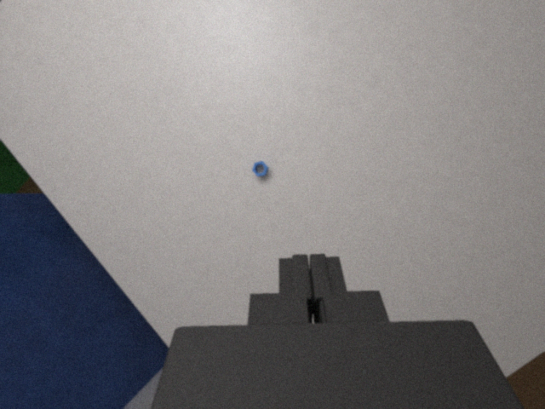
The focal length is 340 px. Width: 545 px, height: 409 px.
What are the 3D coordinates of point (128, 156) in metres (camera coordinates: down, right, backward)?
(-0.061, -0.182, -0.425)

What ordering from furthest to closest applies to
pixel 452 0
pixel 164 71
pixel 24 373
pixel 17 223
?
1. pixel 17 223
2. pixel 24 373
3. pixel 164 71
4. pixel 452 0

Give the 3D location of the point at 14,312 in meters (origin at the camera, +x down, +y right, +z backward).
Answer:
(0.191, -0.456, -0.597)

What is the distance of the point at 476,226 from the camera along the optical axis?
356 millimetres

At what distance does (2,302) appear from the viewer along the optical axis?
0.592m

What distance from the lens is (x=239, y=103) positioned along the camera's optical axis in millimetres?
396

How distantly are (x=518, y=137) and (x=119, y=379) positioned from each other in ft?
2.491

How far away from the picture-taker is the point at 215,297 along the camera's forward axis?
0.412 m

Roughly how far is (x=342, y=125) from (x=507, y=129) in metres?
0.166

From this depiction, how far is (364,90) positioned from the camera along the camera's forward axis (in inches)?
14.59

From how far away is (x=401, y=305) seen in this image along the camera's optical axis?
373 millimetres

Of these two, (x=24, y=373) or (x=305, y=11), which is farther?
(x=24, y=373)

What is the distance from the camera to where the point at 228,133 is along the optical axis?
400mm

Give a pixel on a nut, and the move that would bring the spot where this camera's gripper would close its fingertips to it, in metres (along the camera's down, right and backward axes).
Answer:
(255, 169), offset (-0.072, -0.036, -0.230)

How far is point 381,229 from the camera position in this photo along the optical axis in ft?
1.225

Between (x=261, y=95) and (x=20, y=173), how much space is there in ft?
4.939

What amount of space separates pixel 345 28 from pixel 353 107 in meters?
0.087

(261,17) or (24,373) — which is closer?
(261,17)
